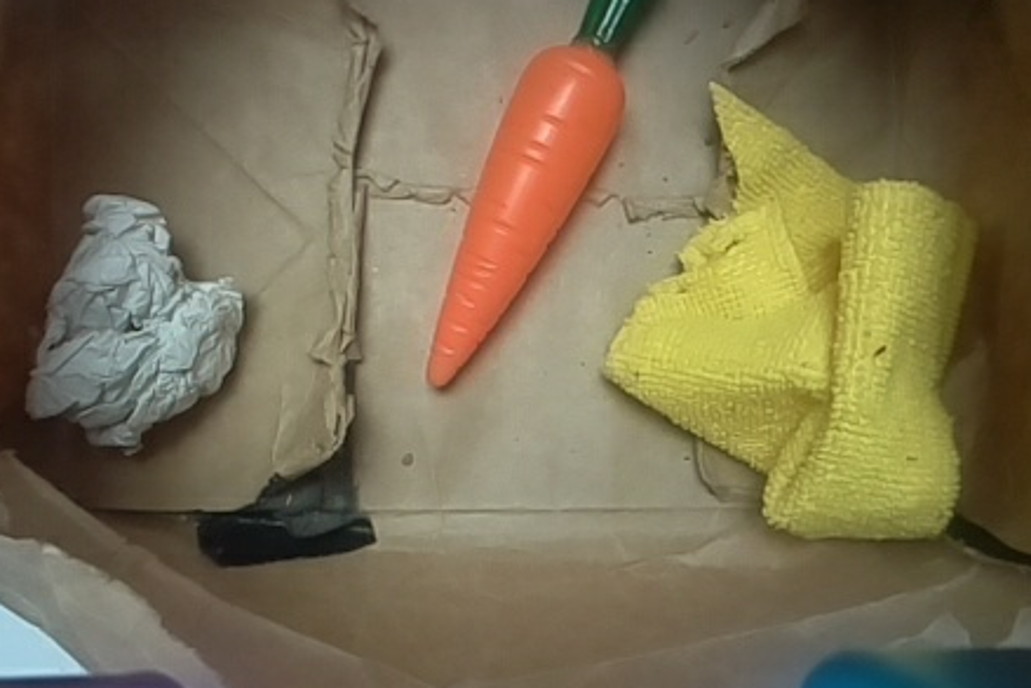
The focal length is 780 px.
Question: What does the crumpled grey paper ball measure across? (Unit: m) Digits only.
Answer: 0.049

